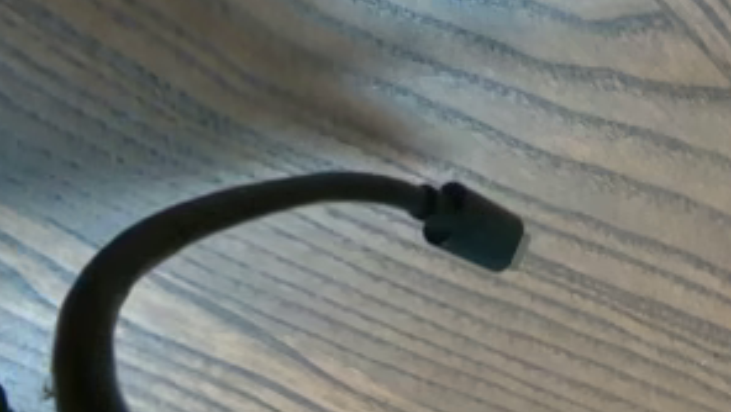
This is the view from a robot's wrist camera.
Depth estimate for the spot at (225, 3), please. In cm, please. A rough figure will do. approx. 16 cm
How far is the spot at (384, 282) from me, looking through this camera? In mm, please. approx. 205 mm
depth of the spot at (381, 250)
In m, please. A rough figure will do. approx. 0.20 m
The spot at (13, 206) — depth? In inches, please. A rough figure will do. approx. 7 in
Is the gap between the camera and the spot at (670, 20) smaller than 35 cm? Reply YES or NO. YES
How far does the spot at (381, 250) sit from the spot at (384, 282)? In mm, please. approx. 9 mm
